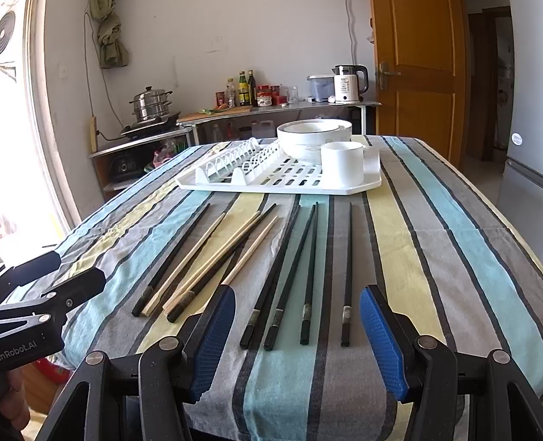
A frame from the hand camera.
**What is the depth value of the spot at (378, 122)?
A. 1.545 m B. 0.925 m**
A

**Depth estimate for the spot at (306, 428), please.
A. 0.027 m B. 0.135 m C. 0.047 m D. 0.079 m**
B

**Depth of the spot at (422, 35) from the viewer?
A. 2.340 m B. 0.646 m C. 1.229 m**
C

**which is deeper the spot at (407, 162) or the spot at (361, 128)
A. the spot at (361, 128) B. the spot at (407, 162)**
A

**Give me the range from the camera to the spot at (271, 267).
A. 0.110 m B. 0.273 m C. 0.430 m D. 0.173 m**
B

